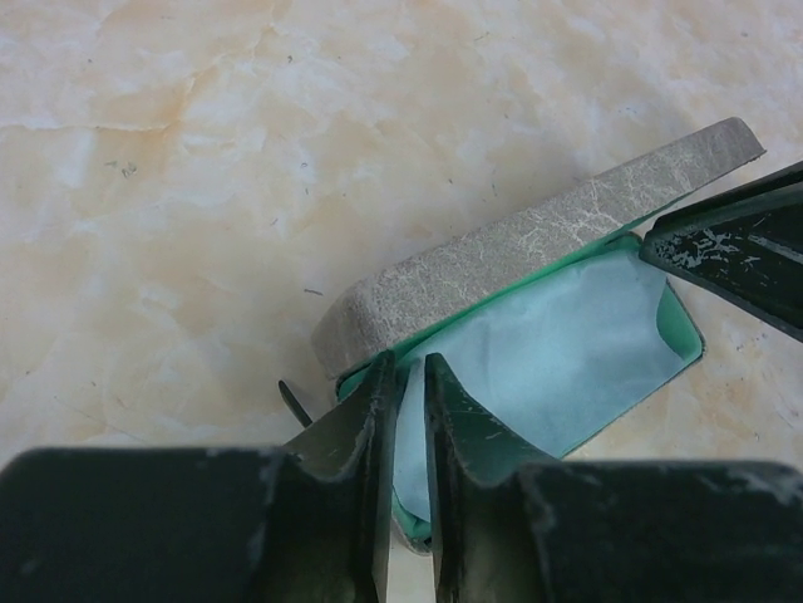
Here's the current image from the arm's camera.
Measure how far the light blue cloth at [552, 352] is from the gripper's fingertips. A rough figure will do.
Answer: About 3 in
